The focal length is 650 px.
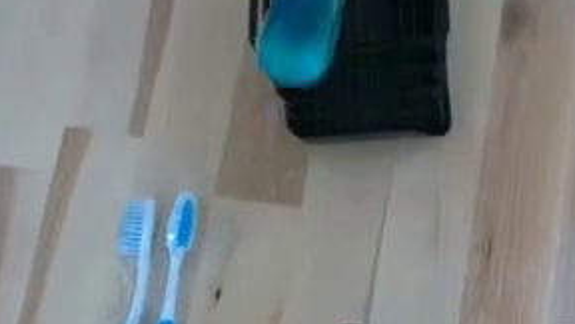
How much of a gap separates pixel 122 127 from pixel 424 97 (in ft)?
0.53

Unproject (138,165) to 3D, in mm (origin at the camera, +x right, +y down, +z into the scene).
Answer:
(-76, 3, 358)

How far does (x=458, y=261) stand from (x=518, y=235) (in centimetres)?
3.3

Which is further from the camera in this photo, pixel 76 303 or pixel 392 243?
pixel 76 303

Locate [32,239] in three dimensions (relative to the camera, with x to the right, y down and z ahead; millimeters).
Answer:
(-130, 41, 358)

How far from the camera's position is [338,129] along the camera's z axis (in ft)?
1.06

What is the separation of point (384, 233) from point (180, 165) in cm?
11.3

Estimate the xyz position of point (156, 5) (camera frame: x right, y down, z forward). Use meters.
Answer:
(-0.069, -0.084, 0.382)

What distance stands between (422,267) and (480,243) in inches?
1.23

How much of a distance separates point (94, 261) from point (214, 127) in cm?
9.2

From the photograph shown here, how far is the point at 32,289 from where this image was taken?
350 millimetres

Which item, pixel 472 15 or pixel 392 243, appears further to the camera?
pixel 472 15

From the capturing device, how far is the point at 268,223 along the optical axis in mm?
334

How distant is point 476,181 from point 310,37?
0.18 metres

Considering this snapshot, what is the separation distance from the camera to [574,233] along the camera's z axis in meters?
0.30

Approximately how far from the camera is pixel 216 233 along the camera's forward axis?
0.34 metres

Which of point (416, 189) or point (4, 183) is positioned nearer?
point (416, 189)

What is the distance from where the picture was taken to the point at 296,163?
0.34 metres

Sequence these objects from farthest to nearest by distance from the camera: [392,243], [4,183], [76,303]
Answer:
[4,183] > [76,303] > [392,243]

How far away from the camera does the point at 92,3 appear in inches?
15.38

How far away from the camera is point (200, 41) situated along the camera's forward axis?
0.37 metres

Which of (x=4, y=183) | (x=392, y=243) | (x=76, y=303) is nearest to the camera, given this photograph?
(x=392, y=243)

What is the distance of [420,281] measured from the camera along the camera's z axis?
0.31 metres
